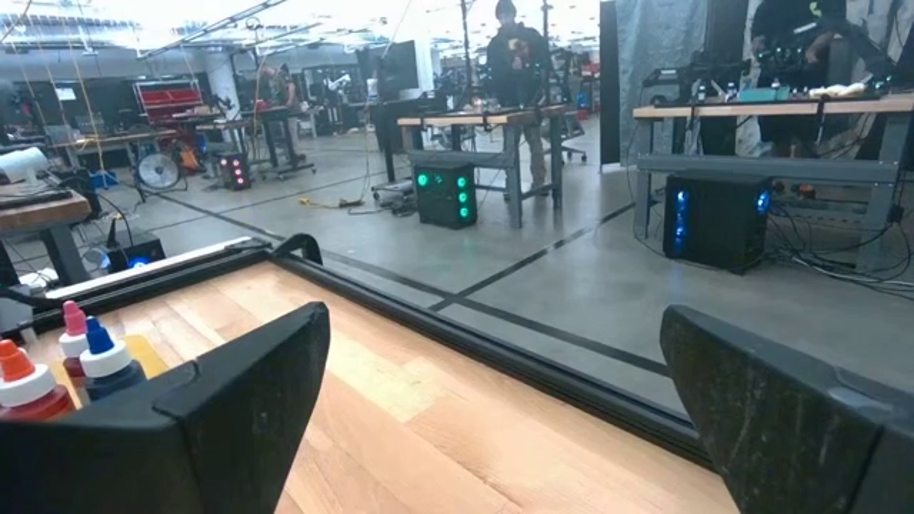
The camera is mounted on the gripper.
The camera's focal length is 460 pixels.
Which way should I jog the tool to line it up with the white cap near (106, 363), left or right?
Left
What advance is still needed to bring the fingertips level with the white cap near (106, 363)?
17.6 cm
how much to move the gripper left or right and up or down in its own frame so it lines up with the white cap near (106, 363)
25.5 cm left / 12.6 cm down
